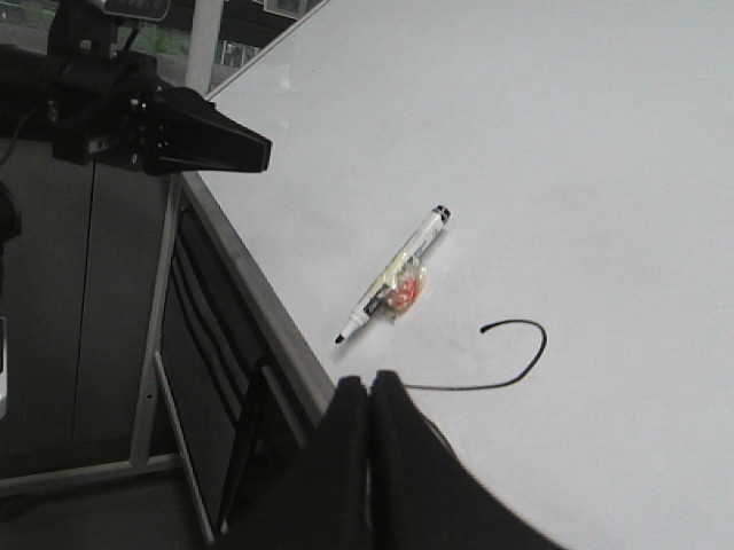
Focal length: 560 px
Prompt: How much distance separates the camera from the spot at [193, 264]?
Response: 82.3 centimetres

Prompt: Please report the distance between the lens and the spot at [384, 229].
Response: 49.3 centimetres

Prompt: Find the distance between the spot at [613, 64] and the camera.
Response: 47.4 centimetres

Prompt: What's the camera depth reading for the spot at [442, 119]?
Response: 54.8 centimetres

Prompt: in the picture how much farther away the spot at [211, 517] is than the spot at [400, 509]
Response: 69.9 centimetres

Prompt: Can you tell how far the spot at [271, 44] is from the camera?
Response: 87.4 centimetres

